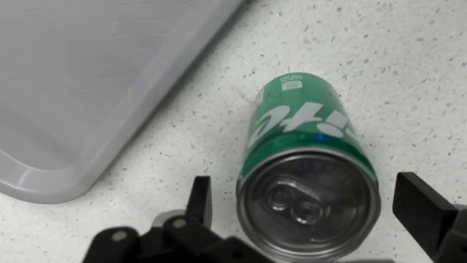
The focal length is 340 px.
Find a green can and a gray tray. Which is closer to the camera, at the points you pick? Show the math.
Green can: pixel (309, 201), depth ≈ 13.5 cm
Gray tray: pixel (64, 56), depth ≈ 21.4 cm
Comparison: 13.5 < 21.4
Answer: green can
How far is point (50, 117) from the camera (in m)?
0.235
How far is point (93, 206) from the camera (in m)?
0.271
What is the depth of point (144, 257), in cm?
10.5
